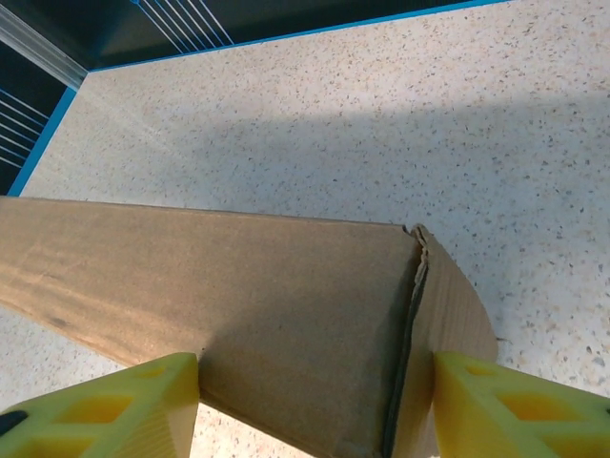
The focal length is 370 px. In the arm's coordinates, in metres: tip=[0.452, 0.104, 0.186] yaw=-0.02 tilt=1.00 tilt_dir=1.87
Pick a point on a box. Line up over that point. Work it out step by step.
Box: pixel (316, 320)
Going straight down, the gripper lands at: (311, 371)
Offset right in the picture ≈ 0.008 m
Offset up in the picture ≈ 0.009 m
Picture right, in the arm's axes = (cos(yaw), sin(yaw)) = (cos(-0.02), sin(-0.02)) = (1.000, -0.020)
Picture up, in the arm's axes = (-sin(yaw), cos(yaw)) = (0.020, 1.000)
Move = offset right * picture right + offset up * picture up = 0.008 * (1.000, -0.020) + 0.009 * (0.020, 1.000) = (0.008, 0.009) m
Goal = tip + move = (0.452, 0.104) + (0.008, 0.009) = (0.460, 0.113) m
Length of the move = sqrt(0.008^2 + 0.009^2) = 0.012 m
Lined up to begin with (within 0.02 m)? 0.012 < 0.02, so yes
